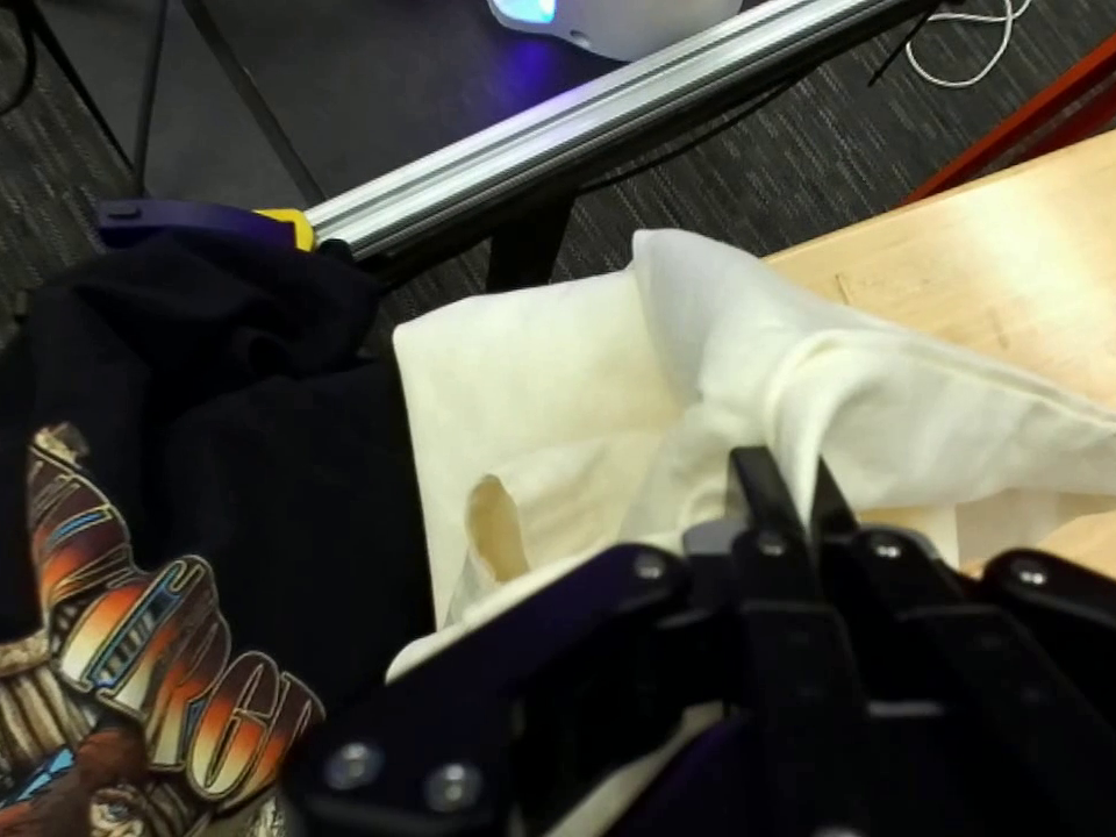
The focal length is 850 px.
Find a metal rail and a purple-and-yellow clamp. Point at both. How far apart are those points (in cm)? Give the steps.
Metal rail: at (582, 123), depth ≈ 44.8 cm
Purple-and-yellow clamp: at (177, 220), depth ≈ 35.3 cm
Gap across the image ≈ 17.8 cm
Depth gap = 44.8 − 35.3 = 9.5 cm
Total distance = √(gap across the image² + depth gap²) = √(17.8² + 9.5²) = 20.2 cm
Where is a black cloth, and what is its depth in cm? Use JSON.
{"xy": [314, 510], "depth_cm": 31.8}
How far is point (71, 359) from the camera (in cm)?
28.8
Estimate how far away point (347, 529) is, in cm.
32.5
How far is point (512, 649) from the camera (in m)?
0.10
